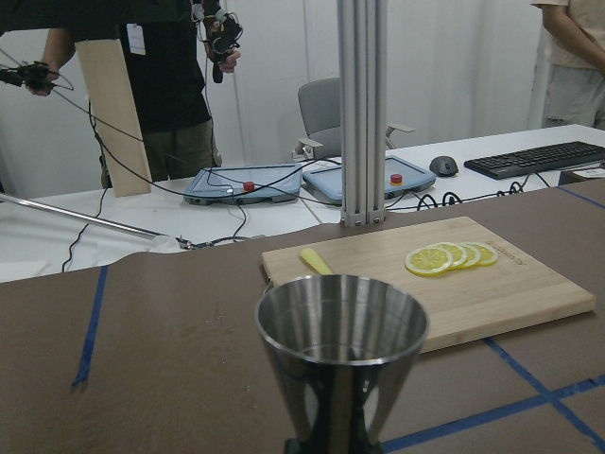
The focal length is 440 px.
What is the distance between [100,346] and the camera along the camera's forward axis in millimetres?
471

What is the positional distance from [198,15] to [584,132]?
1.342 meters

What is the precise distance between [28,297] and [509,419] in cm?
56.7

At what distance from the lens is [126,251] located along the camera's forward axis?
2.943 feet

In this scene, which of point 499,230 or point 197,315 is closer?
point 197,315

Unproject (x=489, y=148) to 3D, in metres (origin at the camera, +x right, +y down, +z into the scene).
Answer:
(0.607, -0.263, 1.433)

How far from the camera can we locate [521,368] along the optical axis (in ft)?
1.356

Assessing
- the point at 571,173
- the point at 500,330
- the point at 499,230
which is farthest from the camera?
the point at 571,173

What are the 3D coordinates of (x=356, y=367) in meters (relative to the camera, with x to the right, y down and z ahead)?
(0.020, 0.050, 0.161)

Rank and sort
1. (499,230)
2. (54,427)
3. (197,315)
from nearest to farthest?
(54,427) → (197,315) → (499,230)

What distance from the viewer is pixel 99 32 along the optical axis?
1.028 meters

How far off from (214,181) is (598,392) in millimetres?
967

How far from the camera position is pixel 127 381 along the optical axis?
16.65 inches

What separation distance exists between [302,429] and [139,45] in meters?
1.461

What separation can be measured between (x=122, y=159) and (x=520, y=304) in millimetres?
1012

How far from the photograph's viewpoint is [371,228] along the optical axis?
2.244 feet

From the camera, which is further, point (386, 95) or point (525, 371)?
point (386, 95)

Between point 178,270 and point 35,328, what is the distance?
181 mm

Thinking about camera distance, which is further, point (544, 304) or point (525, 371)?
point (544, 304)

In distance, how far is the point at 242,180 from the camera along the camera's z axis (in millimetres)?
1163

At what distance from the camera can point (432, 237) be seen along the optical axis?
625 millimetres

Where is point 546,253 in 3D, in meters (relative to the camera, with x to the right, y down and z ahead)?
(0.336, 0.032, 0.606)

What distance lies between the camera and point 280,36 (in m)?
2.430
